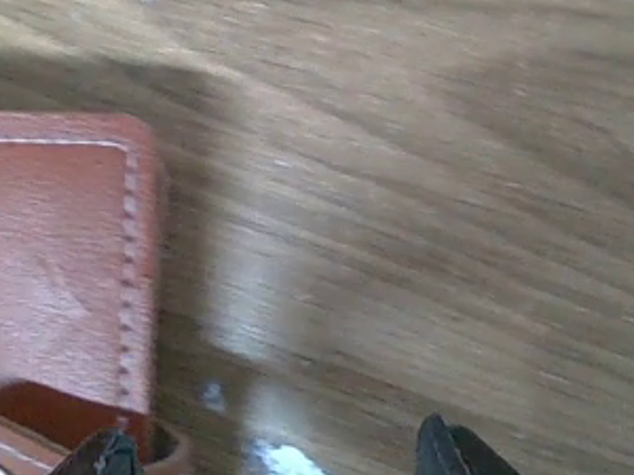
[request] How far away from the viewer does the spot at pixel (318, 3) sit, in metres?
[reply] 0.113 m.
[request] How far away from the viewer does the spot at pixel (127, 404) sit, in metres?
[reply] 0.105 m.
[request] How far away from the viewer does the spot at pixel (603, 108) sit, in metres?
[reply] 0.107 m.
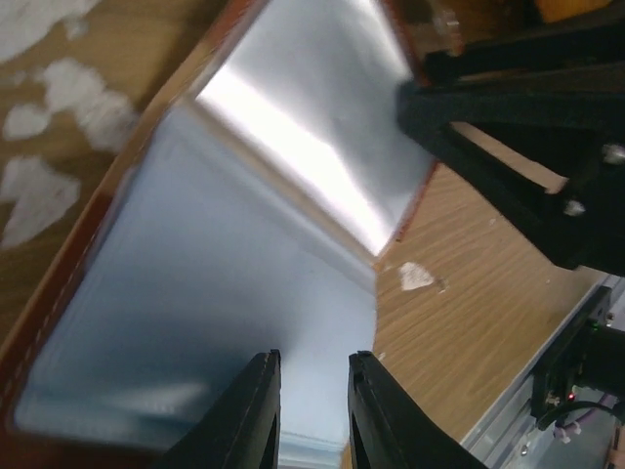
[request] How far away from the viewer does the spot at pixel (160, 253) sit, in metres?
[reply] 0.082 m.
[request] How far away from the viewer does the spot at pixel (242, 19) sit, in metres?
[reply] 0.100 m.
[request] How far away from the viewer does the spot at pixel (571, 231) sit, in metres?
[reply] 0.120 m.
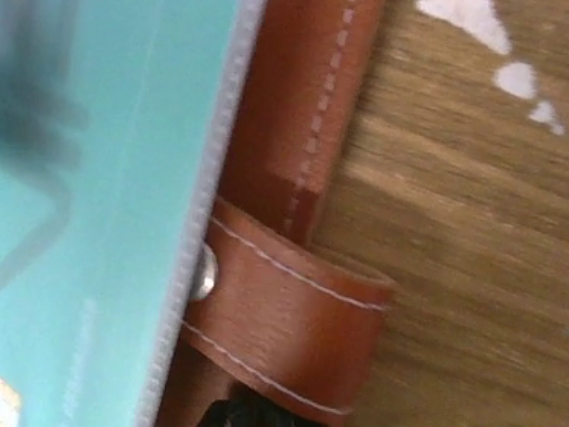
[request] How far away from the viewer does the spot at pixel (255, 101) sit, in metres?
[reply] 0.082 m.
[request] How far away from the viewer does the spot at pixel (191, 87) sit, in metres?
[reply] 0.076 m.
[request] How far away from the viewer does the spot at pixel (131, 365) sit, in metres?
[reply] 0.086 m.
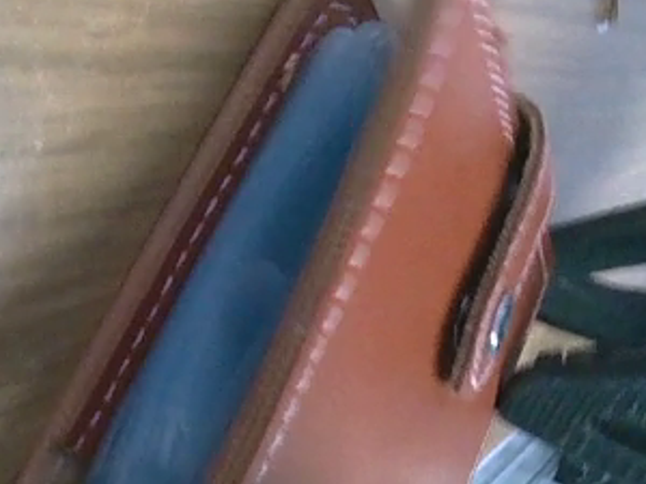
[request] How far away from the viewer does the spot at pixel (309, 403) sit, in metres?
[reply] 0.080 m.
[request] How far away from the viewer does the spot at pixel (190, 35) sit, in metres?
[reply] 0.080 m.
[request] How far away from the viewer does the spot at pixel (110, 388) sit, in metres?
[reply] 0.081 m.
